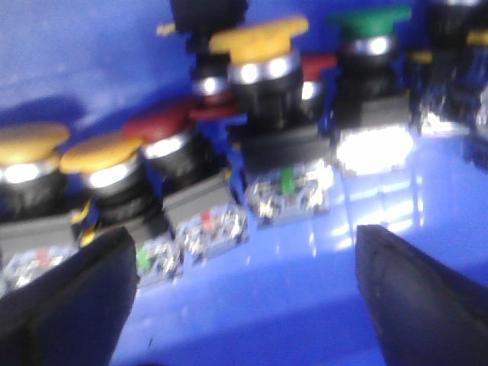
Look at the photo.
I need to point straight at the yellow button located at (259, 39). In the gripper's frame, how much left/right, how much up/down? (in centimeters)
0.7 centimeters to the right, 6.7 centimeters up

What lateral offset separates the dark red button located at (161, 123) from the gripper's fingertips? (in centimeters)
3.6 centimeters to the left

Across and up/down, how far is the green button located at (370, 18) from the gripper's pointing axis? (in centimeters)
5.5 centimeters to the right, 7.5 centimeters up

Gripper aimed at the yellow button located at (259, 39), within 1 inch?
no

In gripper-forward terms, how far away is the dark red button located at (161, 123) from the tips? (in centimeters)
approx. 6.7 centimeters

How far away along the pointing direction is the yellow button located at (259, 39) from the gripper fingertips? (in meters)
approx. 0.051 meters

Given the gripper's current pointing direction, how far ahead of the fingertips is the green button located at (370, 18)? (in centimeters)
approx. 7.4 centimeters

